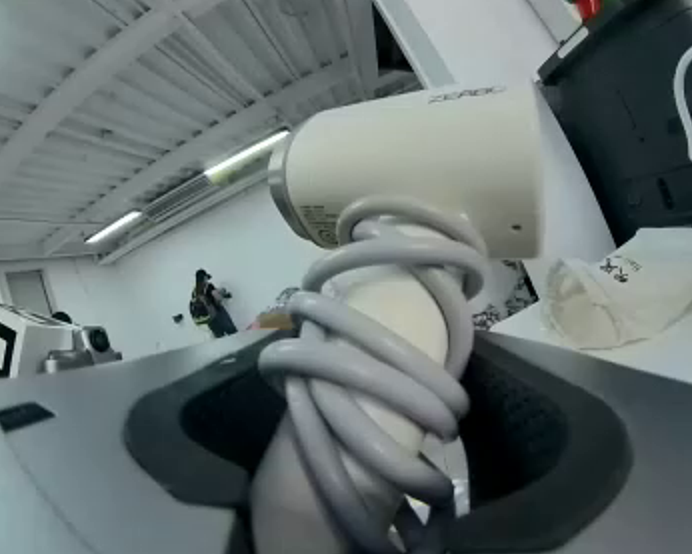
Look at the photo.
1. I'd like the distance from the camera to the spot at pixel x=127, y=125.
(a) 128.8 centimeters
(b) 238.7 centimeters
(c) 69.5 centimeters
b
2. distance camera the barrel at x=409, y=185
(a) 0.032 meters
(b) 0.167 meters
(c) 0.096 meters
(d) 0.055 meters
c
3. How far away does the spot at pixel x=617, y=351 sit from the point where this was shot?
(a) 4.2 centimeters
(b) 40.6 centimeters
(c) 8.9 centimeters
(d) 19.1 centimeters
b
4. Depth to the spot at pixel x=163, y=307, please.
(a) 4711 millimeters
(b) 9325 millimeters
a
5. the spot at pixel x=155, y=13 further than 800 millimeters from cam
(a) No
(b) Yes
b
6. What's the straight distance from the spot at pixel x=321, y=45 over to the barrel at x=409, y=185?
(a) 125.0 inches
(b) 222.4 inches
a
